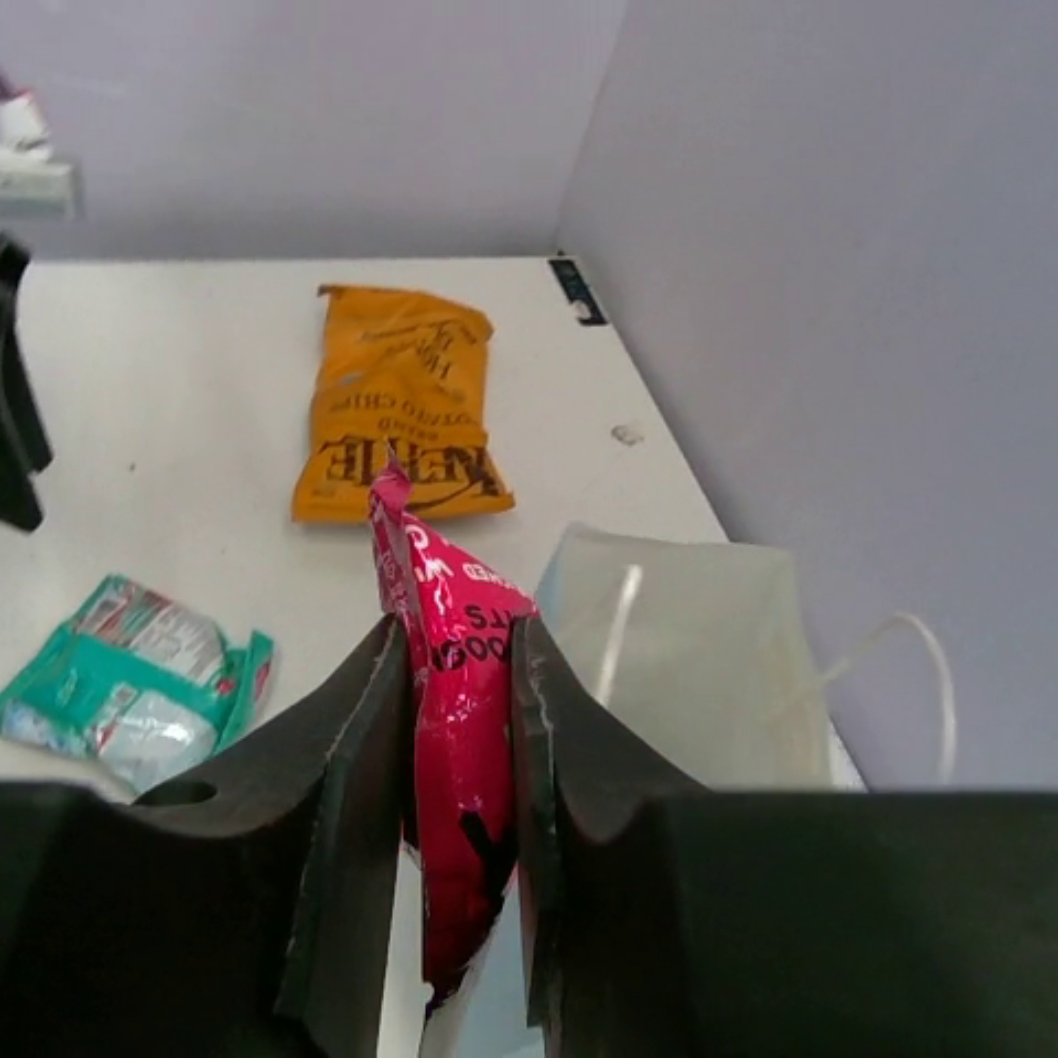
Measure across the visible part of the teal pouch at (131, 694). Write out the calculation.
Physical size ~ 11.8 cm
Opposite edges: (103, 763), (170, 600)
Apparent size = sqrt((170 - 103)**2 + (763 - 600)**2) = 176 px
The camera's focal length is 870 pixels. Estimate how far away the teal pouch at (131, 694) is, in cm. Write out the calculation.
Depth = focal length * physical size / apparent size = 870 * 11.8 / 176 = 58.3 cm
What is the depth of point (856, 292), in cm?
62.7
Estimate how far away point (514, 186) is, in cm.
93.4
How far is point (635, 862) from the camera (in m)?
0.045
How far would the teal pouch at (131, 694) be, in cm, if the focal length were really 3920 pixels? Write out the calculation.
Depth = focal length * physical size / apparent size = 3920 * 11.8 / 176 = 262.8 cm
